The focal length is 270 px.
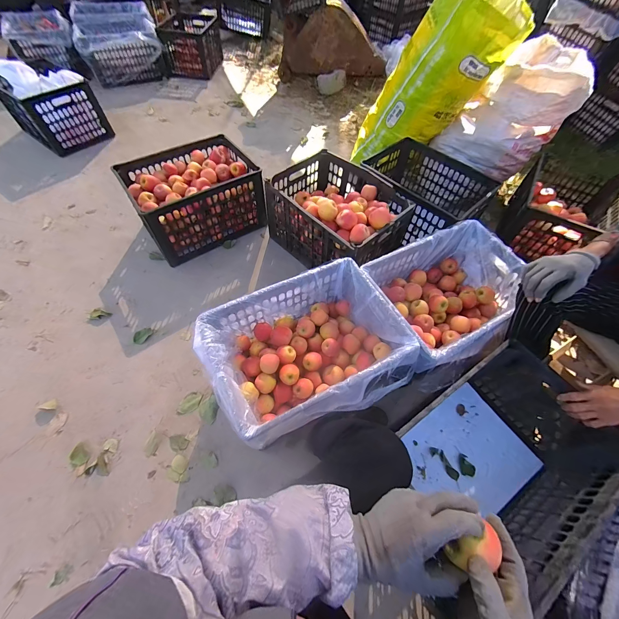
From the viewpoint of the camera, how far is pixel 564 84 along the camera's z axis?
991mm

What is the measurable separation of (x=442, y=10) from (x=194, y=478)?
178.3 cm

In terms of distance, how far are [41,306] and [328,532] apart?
4.124 ft

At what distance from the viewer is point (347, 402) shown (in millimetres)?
678

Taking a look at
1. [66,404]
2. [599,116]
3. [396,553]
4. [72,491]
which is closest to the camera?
[396,553]

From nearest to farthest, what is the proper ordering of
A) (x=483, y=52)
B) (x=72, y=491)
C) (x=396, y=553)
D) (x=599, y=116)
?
(x=396, y=553) → (x=72, y=491) → (x=483, y=52) → (x=599, y=116)

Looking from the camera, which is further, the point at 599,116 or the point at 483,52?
the point at 599,116

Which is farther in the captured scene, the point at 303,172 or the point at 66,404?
the point at 303,172

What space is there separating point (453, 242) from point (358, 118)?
4.823 feet

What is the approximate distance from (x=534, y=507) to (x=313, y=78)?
2877 millimetres

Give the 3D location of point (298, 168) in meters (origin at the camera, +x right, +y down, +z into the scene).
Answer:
(-0.047, -0.592, 1.149)

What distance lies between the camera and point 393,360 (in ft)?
2.233

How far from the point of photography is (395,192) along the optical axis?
3.555 feet

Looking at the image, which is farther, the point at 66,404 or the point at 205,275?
the point at 205,275

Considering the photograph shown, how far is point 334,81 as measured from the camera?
6.937 feet

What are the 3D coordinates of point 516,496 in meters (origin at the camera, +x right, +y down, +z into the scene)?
(0.576, 0.522, 0.759)

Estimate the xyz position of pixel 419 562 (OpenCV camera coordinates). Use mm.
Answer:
(119, 272, 293)

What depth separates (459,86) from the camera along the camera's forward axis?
3.580ft

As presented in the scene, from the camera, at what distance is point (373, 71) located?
2.135 m

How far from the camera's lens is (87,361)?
3.057 ft

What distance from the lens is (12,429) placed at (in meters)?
0.825

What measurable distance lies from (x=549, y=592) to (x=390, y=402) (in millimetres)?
486

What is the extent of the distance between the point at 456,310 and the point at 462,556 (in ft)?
2.501
